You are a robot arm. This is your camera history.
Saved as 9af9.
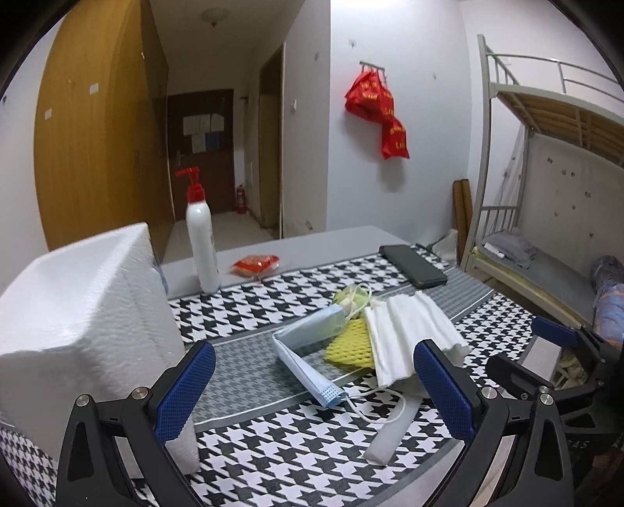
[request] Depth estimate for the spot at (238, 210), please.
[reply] 140.7 inches
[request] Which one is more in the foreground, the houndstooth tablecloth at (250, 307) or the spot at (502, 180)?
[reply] The houndstooth tablecloth at (250, 307)
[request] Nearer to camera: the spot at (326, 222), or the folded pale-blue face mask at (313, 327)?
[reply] The folded pale-blue face mask at (313, 327)
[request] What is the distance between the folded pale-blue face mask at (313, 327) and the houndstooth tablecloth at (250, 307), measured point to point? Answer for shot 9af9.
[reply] 5.1 inches
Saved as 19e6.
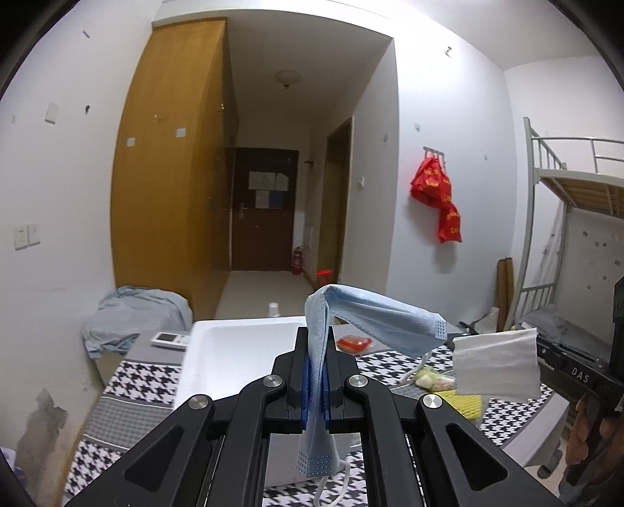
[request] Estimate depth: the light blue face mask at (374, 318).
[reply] 4.4 inches
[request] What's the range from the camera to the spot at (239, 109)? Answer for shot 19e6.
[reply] 112.8 inches
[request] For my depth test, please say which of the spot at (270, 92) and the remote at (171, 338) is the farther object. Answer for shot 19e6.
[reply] The spot at (270, 92)
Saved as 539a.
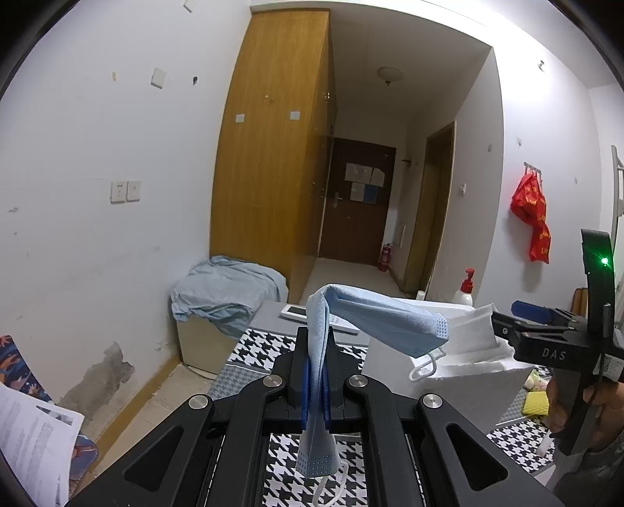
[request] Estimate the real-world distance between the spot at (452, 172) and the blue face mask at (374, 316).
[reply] 92.4 inches
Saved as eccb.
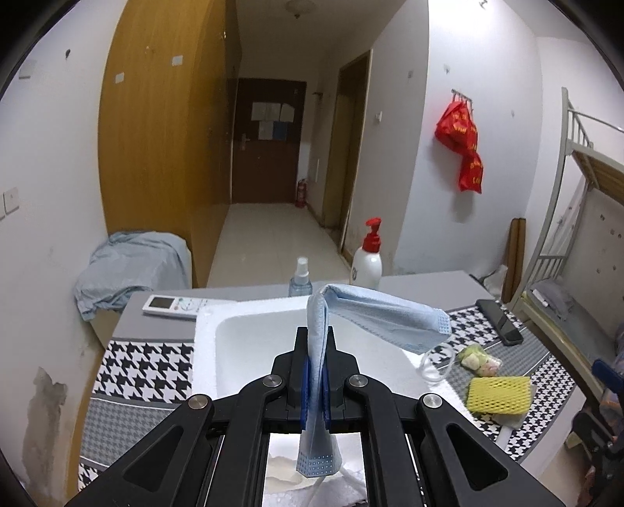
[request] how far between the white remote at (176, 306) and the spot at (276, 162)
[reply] 139.6 inches
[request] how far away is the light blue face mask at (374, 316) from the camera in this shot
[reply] 4.6 inches
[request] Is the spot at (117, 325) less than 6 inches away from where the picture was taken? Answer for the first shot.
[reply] Yes
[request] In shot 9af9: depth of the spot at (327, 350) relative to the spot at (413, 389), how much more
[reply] 2.5 inches
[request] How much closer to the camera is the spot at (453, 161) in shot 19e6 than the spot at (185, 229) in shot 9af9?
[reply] 59.1 inches
